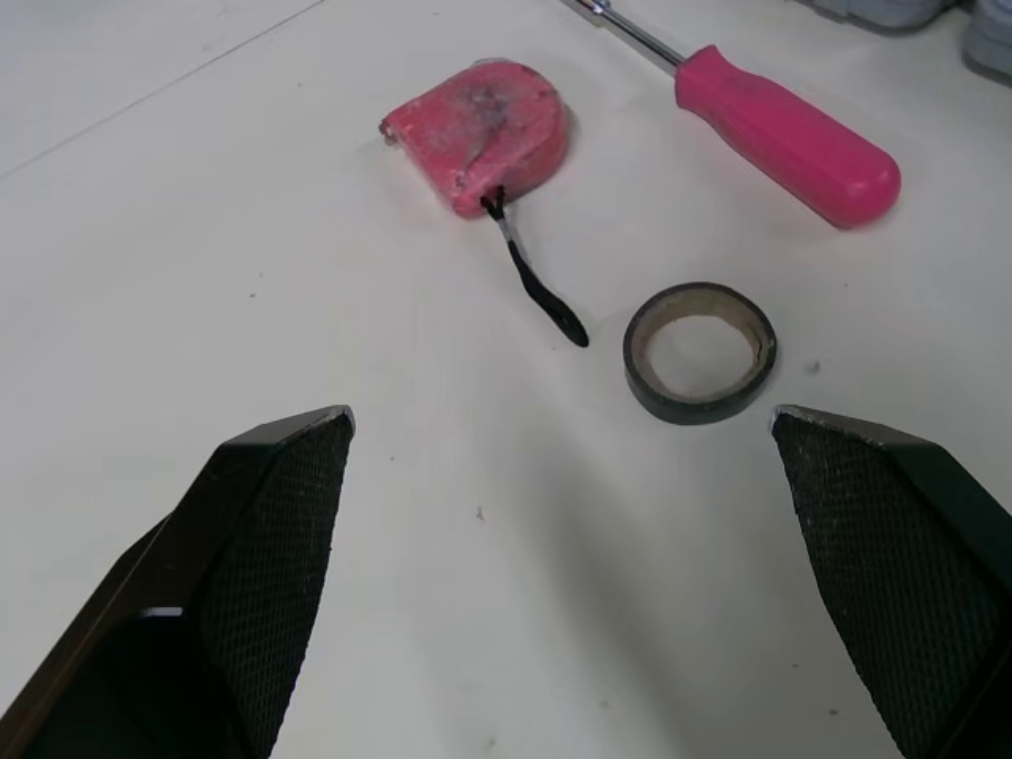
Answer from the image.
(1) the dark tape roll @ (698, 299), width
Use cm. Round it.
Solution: approximately 4 cm
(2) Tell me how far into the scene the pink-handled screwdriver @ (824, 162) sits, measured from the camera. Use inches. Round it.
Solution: approximately 7 in
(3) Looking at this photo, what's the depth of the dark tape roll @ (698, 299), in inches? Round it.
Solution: approximately 7 in
